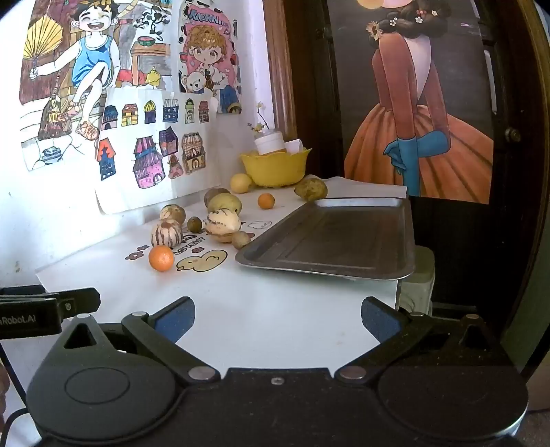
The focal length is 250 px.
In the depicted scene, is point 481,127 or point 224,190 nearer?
point 224,190

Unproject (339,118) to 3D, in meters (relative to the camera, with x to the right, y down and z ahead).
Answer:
(0.237, -0.454, 0.898)

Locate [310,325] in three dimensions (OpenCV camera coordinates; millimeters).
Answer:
(27, 73, 202)

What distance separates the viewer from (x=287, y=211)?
0.510m

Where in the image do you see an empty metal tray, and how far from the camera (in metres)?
(337, 237), 0.364 metres

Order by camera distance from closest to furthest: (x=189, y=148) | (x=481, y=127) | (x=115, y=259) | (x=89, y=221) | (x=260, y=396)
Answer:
(x=260, y=396) < (x=115, y=259) < (x=89, y=221) < (x=189, y=148) < (x=481, y=127)

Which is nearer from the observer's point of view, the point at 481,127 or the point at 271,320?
the point at 271,320

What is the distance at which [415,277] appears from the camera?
0.712m

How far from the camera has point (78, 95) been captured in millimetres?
313

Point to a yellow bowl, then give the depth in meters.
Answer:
[275,167], 0.667 meters

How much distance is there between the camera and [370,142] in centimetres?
87.8

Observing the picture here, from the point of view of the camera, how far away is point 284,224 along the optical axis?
40.5 cm

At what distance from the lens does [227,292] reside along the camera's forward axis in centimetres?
25.6

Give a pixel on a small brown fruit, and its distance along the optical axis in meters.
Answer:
(240, 239), 0.339 meters

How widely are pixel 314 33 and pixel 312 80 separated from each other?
0.223 metres

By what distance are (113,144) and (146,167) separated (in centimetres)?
9.6

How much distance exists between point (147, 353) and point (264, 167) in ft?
2.129

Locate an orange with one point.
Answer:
[161,258]

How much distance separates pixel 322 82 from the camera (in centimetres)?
86.6

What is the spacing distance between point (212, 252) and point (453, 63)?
985 millimetres

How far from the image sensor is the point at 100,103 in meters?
0.362
